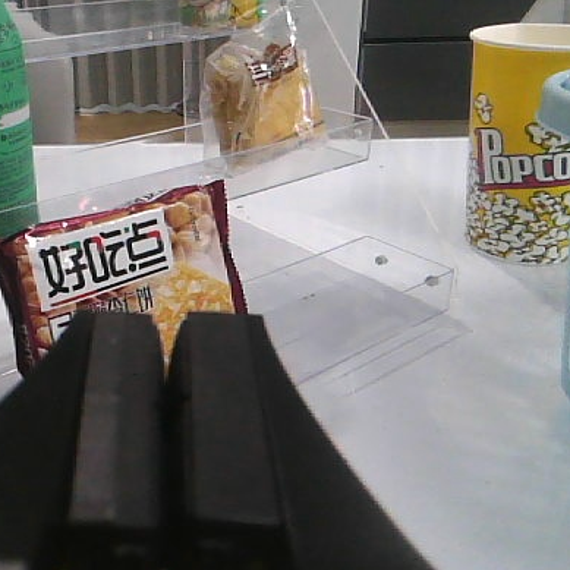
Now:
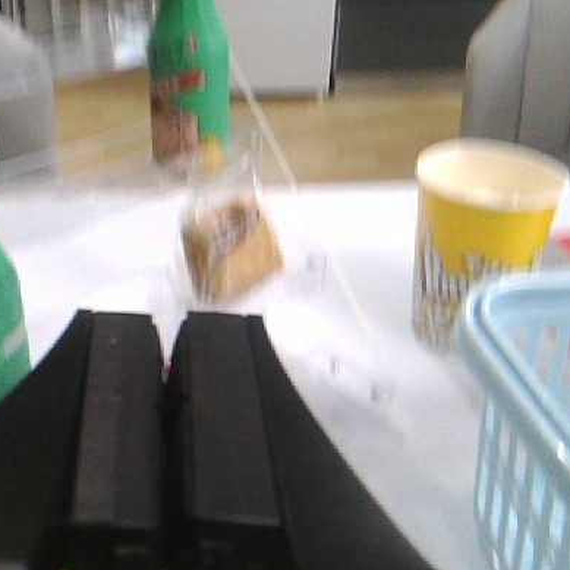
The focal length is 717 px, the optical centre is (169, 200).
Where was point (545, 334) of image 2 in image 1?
out of view
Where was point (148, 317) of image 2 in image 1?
on the gripper
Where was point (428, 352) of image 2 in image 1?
[486, 255]
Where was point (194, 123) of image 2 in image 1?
out of view
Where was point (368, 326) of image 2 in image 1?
[416, 234]
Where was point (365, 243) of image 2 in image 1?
[407, 173]
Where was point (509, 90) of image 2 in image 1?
hidden
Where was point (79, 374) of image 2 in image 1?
on the gripper
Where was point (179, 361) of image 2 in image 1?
on the gripper
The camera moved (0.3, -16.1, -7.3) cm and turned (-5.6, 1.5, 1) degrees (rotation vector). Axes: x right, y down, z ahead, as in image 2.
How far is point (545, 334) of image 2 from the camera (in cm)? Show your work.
Same point in image 1: out of view, so can't triangulate
Depth ~ 46.3 cm
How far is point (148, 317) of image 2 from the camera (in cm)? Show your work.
Same point in image 1: it moves with the camera, so can't triangulate
Depth ~ 11.3 cm
